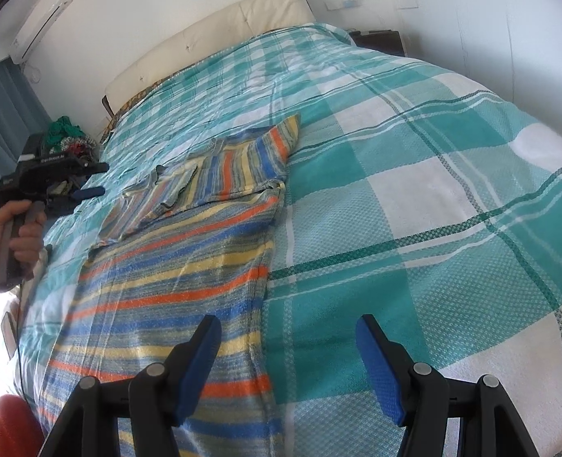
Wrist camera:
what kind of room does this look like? it looks like a bedroom.
What distance is the bed located at column 427, row 169 from the camera at? 7.3 inches
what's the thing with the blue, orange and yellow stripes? a piece of striped cloth
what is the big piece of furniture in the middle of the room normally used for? it's normally used for sleeping or resting on.
